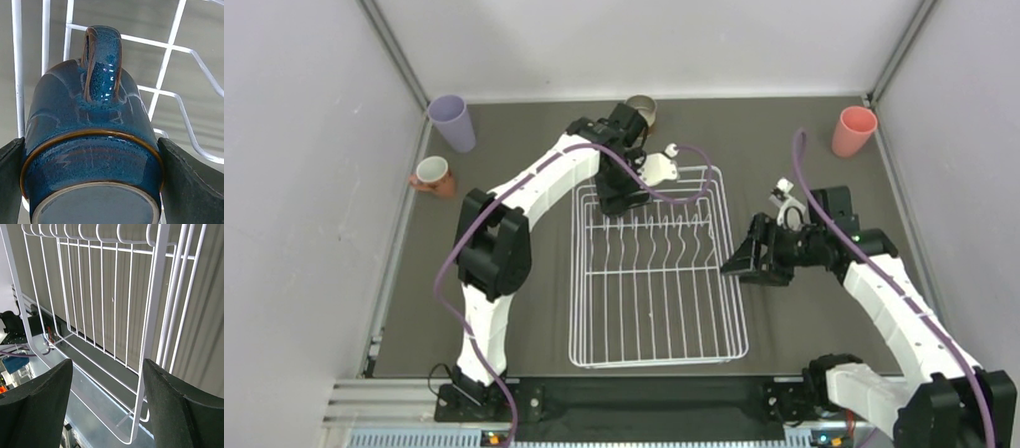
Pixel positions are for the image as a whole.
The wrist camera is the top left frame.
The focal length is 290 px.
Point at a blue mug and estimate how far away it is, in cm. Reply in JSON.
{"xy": [90, 145], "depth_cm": 10.8}
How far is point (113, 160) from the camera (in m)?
0.106
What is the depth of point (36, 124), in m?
0.126
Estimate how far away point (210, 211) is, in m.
0.079
